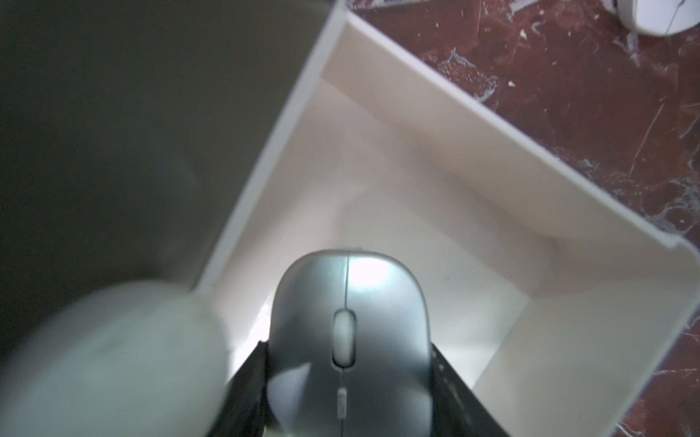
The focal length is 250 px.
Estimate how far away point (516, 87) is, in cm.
20.7
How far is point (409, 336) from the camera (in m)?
0.07
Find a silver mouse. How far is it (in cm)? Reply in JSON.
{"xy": [348, 343], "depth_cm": 6.9}
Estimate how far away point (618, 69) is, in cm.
20.1
